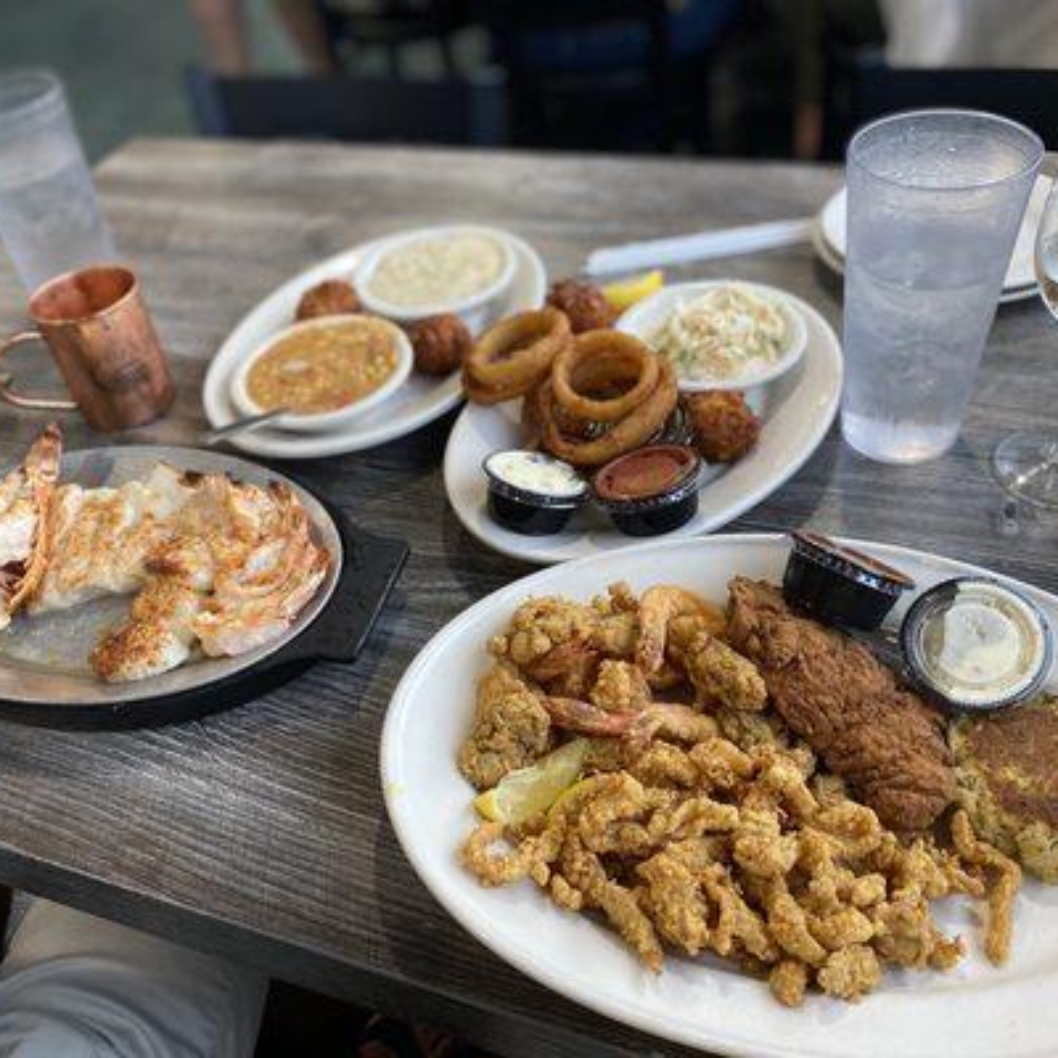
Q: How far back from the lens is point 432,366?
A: 78.0 cm
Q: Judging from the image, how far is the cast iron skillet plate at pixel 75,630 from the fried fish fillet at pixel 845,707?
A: 34.0 cm
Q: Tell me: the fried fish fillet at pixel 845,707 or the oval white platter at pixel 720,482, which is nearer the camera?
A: The fried fish fillet
